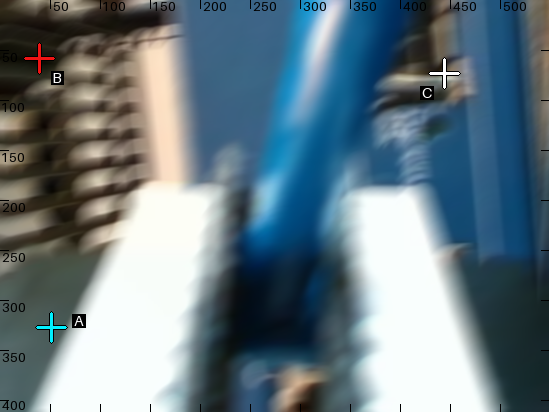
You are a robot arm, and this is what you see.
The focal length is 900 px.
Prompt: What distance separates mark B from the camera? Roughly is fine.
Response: 425 mm

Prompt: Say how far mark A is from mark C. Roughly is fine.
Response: 58 mm

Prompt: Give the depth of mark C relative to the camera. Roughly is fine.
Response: 111 mm

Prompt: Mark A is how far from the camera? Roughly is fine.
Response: 79 mm

